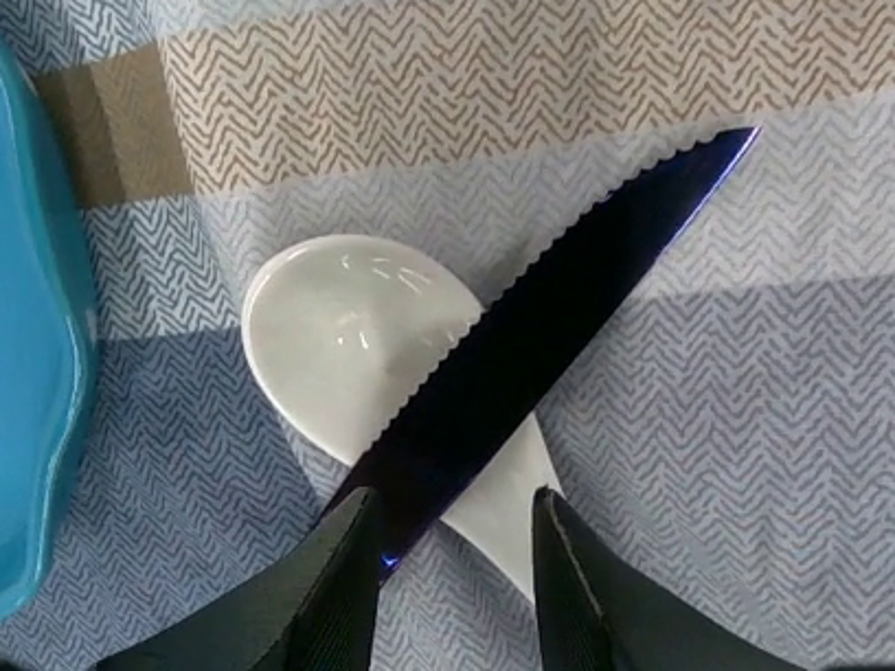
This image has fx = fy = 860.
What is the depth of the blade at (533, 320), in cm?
15.6
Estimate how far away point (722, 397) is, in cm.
15.0
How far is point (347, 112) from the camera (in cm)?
15.2
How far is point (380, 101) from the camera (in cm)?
14.9
